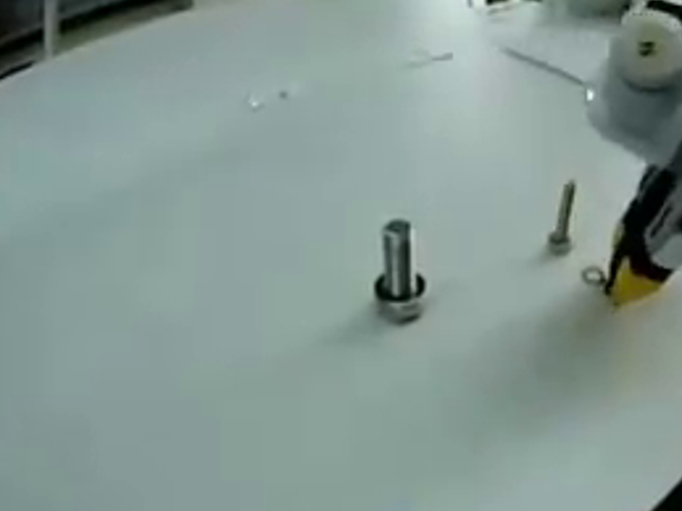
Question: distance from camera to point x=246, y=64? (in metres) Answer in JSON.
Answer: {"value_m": 0.780}

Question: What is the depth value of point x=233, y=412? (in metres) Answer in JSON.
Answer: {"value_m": 0.331}

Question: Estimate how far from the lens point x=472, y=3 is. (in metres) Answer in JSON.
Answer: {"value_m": 0.969}

